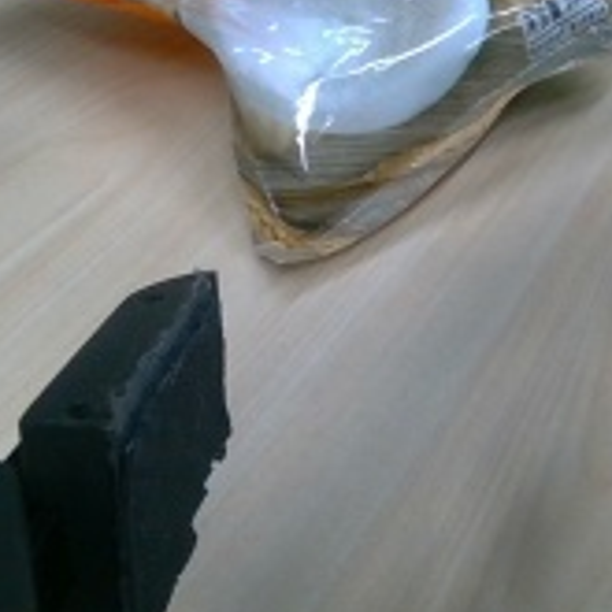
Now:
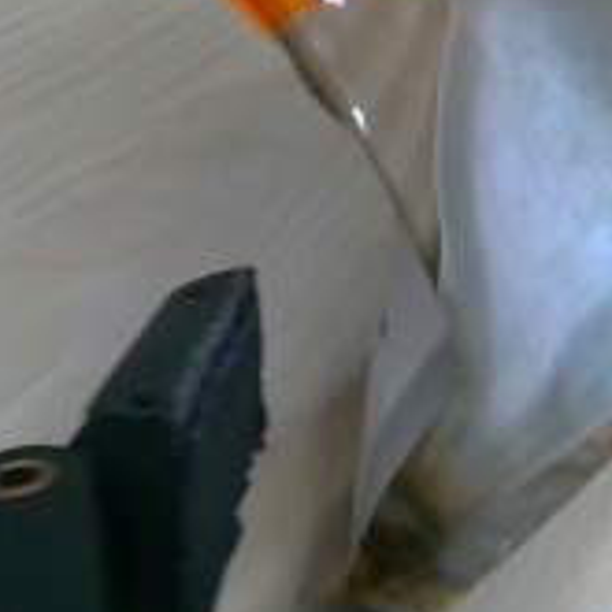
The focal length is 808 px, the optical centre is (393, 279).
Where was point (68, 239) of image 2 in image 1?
[108, 118]
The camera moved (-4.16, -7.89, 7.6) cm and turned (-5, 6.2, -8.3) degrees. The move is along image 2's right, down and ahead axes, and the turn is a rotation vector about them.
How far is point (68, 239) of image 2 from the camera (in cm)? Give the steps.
Match in image 1: (108, 118)
Lens distortion: small
With the camera's turn undone = (108, 118) rotated by (5, -6.2, 8.3) degrees = (31, -15)
Shift in y = -15 - 239 = -254 px
Pixels from centre = -15 - 279 = -294 px
Depth = (focal length · move down - pixels from centre · move ahead) / shift = (808 · (-7.89) - (-294) · 7.6) / (-254) = (-6375.12 - (-2234.4)) / (-254) = -4140.72 / (-254) = 16.3 cm
